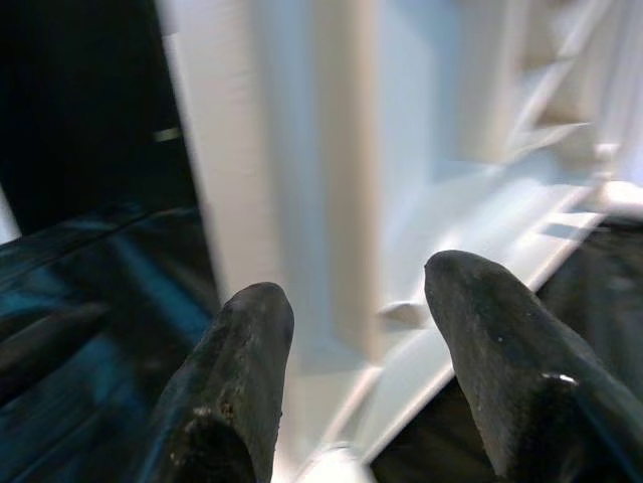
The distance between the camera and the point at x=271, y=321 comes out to 3.1 inches.
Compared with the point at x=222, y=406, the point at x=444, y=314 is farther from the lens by 1.1 inches.
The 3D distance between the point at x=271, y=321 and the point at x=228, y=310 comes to 0.3 inches.
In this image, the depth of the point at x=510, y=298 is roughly 2.8 inches.
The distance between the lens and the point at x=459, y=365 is 3.4 inches.
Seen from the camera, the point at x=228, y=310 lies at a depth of 2.9 inches.
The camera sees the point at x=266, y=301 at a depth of 3.1 inches.
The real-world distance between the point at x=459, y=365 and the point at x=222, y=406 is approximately 2.0 inches.
